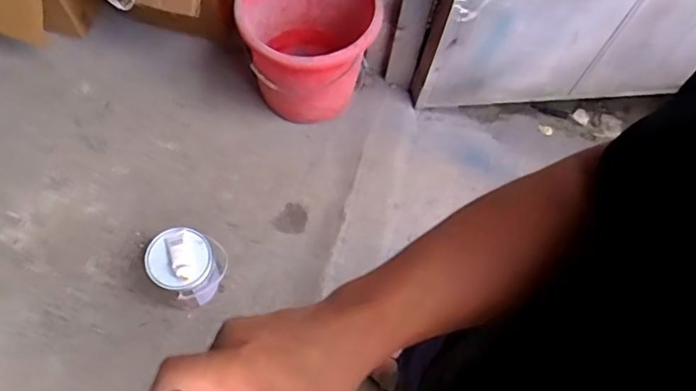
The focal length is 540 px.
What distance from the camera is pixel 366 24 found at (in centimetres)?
167.2

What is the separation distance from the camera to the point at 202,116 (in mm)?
1709

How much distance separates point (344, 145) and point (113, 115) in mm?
738

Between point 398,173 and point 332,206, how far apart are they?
9.35 inches

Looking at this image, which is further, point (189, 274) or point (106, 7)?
point (106, 7)

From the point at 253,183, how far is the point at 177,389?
1.331 m

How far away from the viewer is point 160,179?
1.557 metres

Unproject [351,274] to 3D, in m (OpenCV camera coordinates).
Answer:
(0.008, 0.216, 1.469)

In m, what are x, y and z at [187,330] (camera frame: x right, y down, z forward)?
(-0.407, 0.343, 1.332)

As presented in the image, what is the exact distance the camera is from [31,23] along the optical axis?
65.34 inches

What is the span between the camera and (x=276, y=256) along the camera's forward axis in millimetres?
1460

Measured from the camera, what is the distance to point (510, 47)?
1.544 m

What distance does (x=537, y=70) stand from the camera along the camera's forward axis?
5.459 feet

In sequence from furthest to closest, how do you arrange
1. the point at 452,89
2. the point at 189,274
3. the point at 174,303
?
the point at 452,89 > the point at 174,303 > the point at 189,274

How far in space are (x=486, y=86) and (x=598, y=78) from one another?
0.352 m

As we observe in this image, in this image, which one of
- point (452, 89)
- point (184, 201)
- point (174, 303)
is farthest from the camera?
point (452, 89)

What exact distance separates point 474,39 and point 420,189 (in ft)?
1.436

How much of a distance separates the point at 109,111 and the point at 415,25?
0.972 meters

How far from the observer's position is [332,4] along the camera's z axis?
1.642 m

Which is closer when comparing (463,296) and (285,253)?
(463,296)

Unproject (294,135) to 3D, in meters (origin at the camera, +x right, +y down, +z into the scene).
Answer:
(-0.166, -0.180, 1.654)

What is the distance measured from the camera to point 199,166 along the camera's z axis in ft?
5.215

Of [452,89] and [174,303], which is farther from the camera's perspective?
[452,89]
